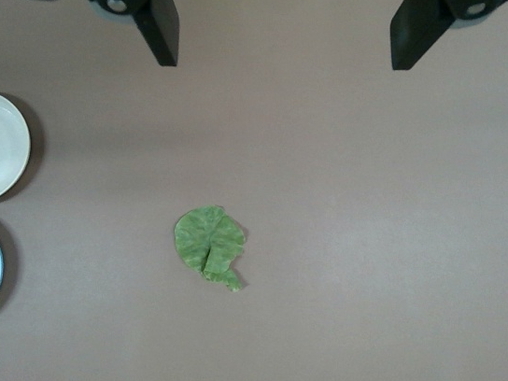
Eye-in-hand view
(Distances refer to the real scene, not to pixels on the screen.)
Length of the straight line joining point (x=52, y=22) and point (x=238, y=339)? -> 64.9 cm.
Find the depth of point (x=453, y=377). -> 59.1 cm.
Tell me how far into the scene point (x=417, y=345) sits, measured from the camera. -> 59.6 cm.
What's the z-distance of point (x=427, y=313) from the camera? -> 60.1 cm.
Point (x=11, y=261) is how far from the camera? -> 61.3 cm.
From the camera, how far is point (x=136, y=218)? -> 61.9 cm.
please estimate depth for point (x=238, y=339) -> 59.9 cm.
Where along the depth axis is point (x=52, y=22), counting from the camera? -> 65.5 cm.
